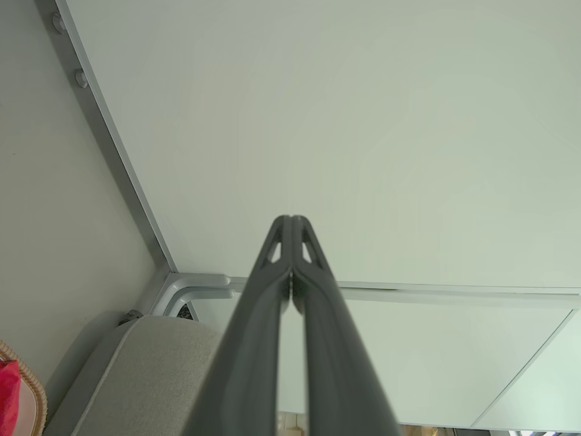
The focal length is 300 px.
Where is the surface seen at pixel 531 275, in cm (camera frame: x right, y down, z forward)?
(53.8, 12.8, 66.3)

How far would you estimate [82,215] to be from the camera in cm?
58.9

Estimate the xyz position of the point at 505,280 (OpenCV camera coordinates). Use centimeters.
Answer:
(49.3, 14.3, 68.5)

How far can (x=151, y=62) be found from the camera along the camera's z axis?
20.01 inches

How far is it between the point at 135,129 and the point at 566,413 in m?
1.62

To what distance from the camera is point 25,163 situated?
46.8cm

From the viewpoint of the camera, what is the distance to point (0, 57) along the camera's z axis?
41.5 cm

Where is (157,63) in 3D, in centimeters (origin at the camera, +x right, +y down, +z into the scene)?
(-23.5, -27.5, 50.8)

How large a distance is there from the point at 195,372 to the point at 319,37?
60.5cm

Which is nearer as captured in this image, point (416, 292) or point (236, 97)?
point (236, 97)

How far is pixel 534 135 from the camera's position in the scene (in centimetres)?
47.4

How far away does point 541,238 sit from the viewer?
1.938 feet

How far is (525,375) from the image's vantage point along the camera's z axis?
910mm

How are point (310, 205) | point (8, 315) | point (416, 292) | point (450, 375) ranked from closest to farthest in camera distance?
point (8, 315) → point (310, 205) → point (416, 292) → point (450, 375)

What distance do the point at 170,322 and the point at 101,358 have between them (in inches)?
5.44

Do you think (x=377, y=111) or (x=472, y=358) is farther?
(x=472, y=358)

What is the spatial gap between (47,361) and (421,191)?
77.0cm

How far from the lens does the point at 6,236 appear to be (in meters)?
0.44

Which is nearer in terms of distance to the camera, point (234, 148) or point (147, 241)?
point (234, 148)

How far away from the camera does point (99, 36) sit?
19.21 inches

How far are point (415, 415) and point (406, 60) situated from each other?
4.296ft

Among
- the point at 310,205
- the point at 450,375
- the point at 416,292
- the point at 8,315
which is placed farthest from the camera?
the point at 450,375

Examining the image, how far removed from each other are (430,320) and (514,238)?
1.090 ft
